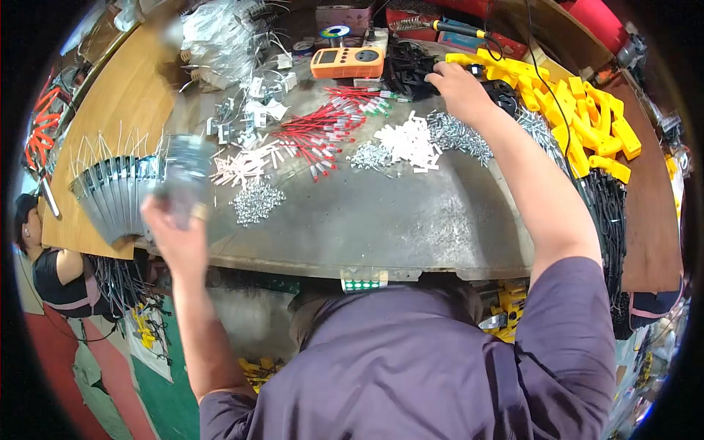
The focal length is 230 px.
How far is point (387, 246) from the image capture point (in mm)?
318

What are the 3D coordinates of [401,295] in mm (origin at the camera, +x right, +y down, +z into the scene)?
(79, 115, 373)

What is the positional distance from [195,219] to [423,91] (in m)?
0.44

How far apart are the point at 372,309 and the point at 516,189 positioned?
0.28 metres

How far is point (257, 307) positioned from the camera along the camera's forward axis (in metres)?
1.05

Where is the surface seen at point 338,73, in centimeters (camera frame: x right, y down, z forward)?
(-3.2, -27.3, 32.5)

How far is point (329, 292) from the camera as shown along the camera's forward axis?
0.43 metres

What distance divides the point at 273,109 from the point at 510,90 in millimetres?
478

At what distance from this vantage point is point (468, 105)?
0.27 meters

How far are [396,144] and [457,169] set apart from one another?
4.25 inches

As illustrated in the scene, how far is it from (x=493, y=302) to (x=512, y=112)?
3.219 ft

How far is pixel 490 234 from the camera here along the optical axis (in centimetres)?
31.7

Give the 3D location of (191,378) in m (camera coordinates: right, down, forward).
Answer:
(-0.262, 0.238, 0.226)

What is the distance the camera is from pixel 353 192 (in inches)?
13.14

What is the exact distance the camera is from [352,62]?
1.009 feet

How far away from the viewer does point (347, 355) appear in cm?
22.1

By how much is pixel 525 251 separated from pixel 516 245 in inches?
0.88

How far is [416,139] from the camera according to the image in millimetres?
339
